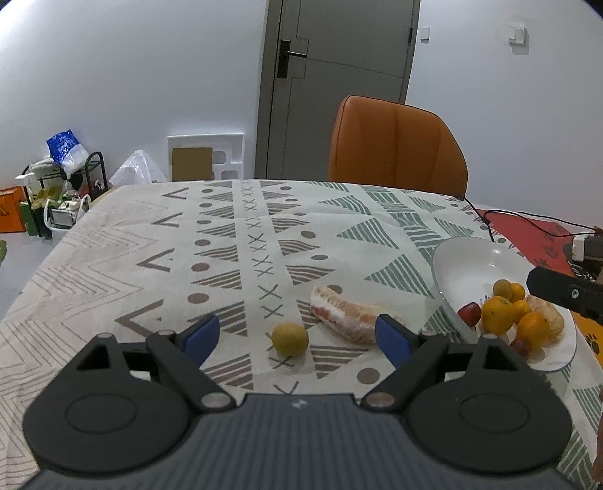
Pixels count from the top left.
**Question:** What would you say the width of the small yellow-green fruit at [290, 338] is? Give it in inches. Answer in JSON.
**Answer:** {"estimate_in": 1.1}

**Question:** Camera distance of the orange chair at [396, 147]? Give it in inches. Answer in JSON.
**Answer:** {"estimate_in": 29.5}

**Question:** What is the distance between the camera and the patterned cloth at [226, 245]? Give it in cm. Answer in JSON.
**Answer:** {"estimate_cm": 30.8}

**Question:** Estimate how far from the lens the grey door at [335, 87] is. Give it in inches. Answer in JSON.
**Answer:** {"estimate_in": 56.2}

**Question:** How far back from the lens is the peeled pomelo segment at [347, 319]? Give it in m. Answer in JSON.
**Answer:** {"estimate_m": 0.220}

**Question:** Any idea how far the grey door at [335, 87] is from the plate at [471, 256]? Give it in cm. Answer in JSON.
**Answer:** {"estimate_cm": 148.2}

